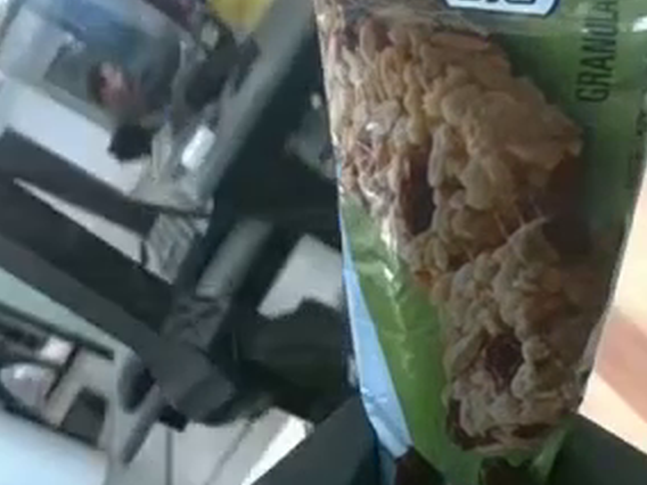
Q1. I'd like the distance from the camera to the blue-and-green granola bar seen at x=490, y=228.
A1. 70 mm.

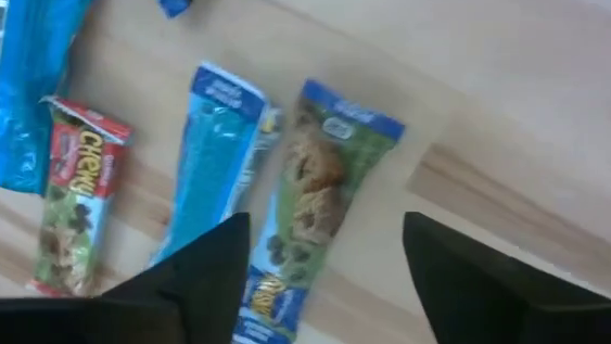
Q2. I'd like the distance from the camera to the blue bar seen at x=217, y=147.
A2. 147 mm.

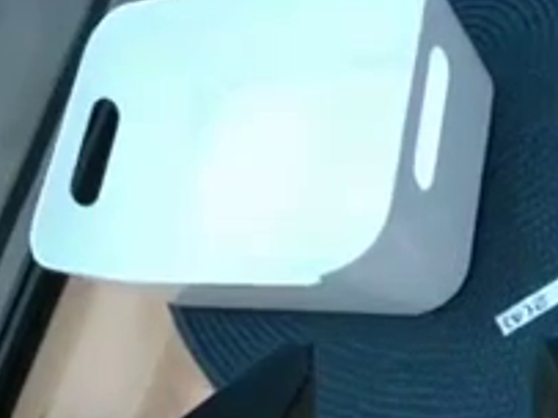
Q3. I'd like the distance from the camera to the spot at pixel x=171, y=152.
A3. 481 mm.

